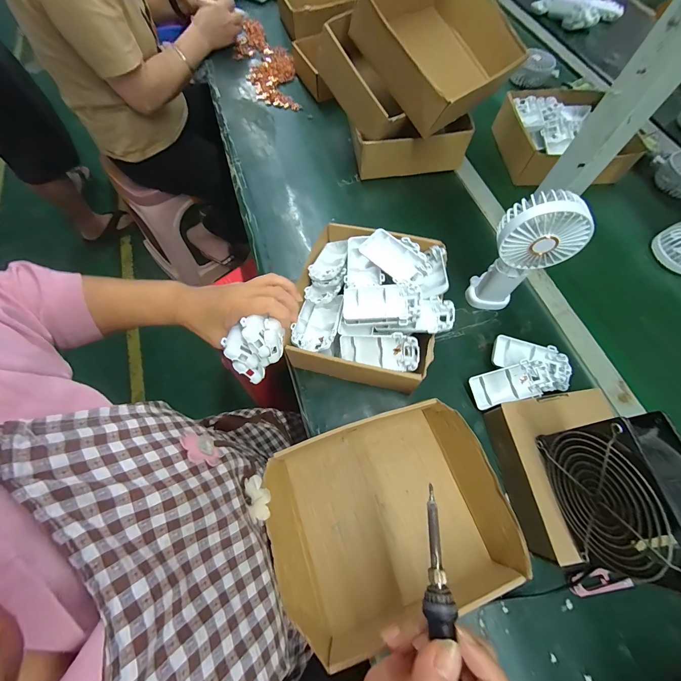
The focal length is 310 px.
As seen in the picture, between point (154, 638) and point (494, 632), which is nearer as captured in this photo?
point (154, 638)

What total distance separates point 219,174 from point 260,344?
812mm

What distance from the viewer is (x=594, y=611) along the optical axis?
0.325 meters

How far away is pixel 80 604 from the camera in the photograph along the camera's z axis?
15.3 centimetres

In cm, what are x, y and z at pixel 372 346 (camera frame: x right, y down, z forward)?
(4.1, 0.7, 39.3)

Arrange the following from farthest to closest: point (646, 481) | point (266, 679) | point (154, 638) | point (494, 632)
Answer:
point (494, 632)
point (646, 481)
point (266, 679)
point (154, 638)

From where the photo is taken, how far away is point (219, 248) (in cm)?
116.4

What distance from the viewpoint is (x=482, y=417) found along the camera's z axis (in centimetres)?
40.7

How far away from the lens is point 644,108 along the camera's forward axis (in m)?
0.307

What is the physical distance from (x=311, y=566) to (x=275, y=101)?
2.768 ft

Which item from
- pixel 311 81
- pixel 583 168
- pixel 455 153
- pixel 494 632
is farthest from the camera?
pixel 311 81

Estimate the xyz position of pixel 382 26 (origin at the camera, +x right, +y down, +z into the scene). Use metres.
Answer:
(0.060, -0.452, 0.441)

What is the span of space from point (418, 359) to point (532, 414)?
146mm

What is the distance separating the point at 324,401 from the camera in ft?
1.374

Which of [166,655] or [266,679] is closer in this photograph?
[166,655]

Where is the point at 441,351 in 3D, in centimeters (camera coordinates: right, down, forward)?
(14.9, 1.7, 45.0)

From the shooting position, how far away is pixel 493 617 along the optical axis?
0.326 metres

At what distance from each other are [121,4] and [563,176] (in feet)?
2.828

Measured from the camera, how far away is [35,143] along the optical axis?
40.33 inches

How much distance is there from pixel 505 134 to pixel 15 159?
1.535m

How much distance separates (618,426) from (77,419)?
40.5 centimetres

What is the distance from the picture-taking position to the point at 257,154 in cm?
60.7

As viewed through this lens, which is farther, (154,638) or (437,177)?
(437,177)
